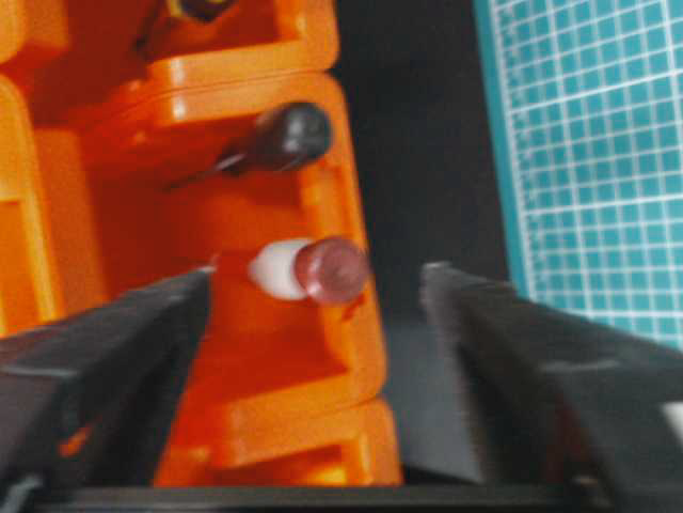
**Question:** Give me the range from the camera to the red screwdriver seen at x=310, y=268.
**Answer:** It's about 18.3 cm away.

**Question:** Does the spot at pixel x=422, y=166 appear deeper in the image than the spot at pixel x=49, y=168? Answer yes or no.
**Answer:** Yes.

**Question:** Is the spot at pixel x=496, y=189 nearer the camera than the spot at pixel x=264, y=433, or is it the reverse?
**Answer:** The spot at pixel x=264, y=433 sits closer.

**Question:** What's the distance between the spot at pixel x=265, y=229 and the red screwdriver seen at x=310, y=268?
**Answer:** It's about 13.4 cm.

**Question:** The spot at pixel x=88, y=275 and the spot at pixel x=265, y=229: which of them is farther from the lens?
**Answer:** The spot at pixel x=265, y=229, I'd say.

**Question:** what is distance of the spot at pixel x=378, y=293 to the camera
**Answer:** The spot at pixel x=378, y=293 sits about 42.2 cm away.

